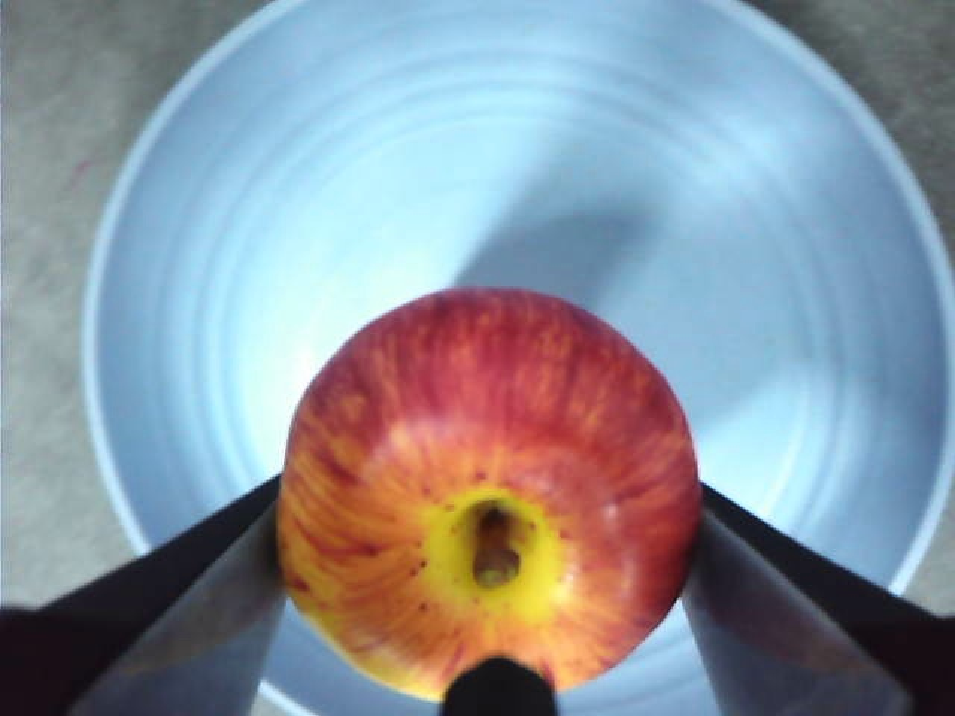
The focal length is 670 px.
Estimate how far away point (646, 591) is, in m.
0.099
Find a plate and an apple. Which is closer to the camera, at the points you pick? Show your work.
Plate: pixel (654, 163), depth ~ 16.5 cm
Apple: pixel (488, 495), depth ~ 9.3 cm
Compare the depths: 9.3 < 16.5
Answer: apple
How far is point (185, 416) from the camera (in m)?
0.183
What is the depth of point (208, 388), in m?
0.185
